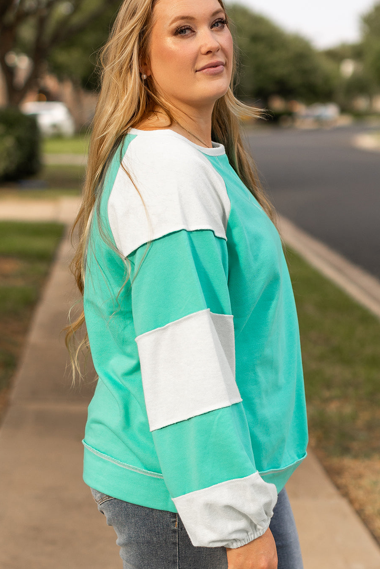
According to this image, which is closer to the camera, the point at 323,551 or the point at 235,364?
the point at 235,364

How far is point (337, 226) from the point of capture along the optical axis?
36.3 feet

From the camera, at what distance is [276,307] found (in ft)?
4.52

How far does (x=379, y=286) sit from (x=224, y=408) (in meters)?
6.45

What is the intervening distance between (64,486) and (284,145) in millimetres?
31727

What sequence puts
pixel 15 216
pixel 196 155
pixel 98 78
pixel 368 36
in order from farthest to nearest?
pixel 368 36 > pixel 15 216 > pixel 98 78 > pixel 196 155

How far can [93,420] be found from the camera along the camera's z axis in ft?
4.66

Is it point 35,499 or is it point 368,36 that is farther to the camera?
point 368,36

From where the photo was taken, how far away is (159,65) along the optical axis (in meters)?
1.37

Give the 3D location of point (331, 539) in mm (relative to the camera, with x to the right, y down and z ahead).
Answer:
(583, 1054, 2865)

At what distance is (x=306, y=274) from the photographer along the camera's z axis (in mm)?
7560

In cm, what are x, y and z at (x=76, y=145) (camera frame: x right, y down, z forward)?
(-530, -647, 3225)

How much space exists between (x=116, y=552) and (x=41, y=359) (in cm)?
235

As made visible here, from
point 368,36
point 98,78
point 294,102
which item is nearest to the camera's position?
point 98,78

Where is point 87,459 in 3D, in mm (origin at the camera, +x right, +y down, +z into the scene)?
(-211, 360, 1424)

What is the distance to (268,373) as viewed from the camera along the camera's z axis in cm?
139

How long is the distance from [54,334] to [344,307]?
266 centimetres

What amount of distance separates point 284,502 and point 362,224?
9.84m

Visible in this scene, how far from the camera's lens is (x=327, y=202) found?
44.9 feet

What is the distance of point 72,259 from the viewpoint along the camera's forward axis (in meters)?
1.65

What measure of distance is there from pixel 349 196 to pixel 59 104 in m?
38.3

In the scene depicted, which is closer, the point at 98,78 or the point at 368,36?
the point at 98,78

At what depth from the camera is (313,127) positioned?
60719 millimetres
